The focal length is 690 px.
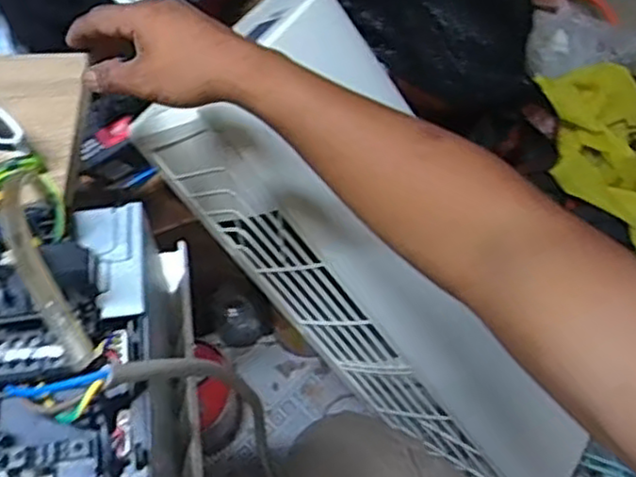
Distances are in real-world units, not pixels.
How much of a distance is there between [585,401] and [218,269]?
0.909 meters

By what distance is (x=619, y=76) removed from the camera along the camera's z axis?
1.319 metres

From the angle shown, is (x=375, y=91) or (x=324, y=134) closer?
(x=324, y=134)

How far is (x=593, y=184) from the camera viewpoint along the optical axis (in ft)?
4.079

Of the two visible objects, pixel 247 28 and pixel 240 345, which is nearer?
pixel 247 28

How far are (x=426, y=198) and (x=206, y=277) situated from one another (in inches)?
31.43

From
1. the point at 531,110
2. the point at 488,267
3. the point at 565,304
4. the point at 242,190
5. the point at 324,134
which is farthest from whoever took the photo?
the point at 531,110

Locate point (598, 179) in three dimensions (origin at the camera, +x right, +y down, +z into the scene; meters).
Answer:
(0.503, -0.106, 1.245)

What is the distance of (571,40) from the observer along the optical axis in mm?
1397

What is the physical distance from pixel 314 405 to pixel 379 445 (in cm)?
60.7

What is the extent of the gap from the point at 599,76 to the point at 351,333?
76.9cm

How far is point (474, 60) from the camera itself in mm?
1175

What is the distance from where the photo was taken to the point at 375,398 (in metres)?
1.021

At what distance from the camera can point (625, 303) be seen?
1.160 ft

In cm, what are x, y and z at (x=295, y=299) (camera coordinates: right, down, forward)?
(-3.1, 8.1, 92.9)

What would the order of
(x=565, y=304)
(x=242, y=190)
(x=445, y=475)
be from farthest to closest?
(x=242, y=190) → (x=445, y=475) → (x=565, y=304)

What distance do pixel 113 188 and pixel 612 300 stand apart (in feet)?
2.521

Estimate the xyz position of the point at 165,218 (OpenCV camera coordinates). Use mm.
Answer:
(-219, -29, 985)

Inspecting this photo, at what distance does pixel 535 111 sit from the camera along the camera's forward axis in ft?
3.969

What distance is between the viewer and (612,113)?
1279 millimetres

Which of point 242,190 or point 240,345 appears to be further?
point 240,345

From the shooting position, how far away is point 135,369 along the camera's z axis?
0.369 meters

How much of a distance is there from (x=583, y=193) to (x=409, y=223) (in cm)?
90.1
